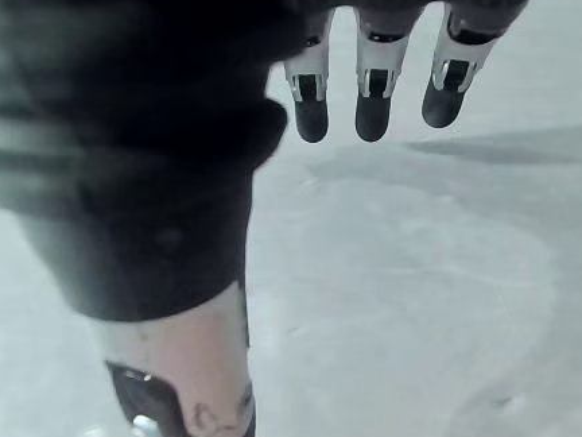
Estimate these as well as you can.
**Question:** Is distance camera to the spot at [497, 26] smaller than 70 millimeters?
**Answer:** no

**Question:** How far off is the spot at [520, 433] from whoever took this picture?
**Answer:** 12.6 centimeters, roughly.

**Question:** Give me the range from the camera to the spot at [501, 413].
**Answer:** The depth is 12.9 centimeters.

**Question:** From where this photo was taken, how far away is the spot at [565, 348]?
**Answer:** 13.3 centimeters.

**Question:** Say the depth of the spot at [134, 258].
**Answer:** The camera is 5.3 centimeters from the spot at [134, 258].

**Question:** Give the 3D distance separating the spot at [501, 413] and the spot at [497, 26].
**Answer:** roughly 12.0 centimeters

